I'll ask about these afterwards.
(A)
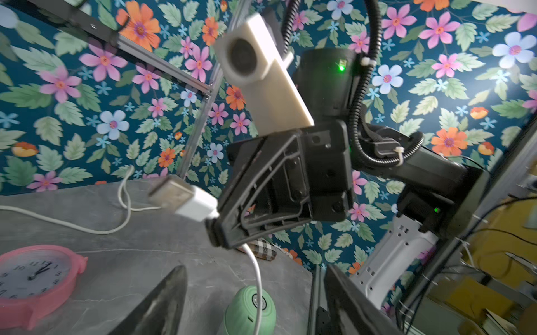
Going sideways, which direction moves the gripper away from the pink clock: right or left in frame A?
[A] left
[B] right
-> B
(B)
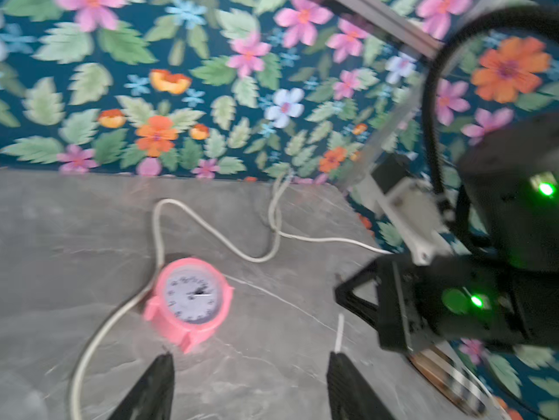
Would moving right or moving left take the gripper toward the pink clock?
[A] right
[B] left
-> B
